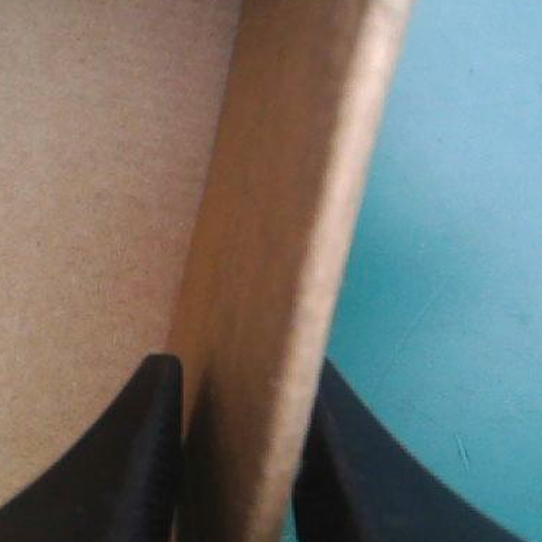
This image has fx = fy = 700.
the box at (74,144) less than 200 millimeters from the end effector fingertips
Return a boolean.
True
